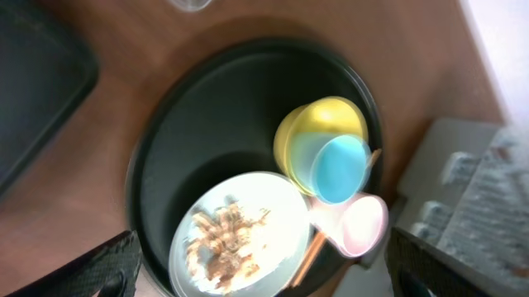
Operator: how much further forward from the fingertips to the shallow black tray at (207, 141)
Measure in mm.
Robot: 203 mm.
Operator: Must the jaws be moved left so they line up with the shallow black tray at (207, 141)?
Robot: Yes
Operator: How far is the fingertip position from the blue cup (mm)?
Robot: 221 mm from the fingertips.
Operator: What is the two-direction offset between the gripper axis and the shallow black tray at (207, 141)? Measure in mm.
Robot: The gripper should go 65 mm to the left and 52 mm down.
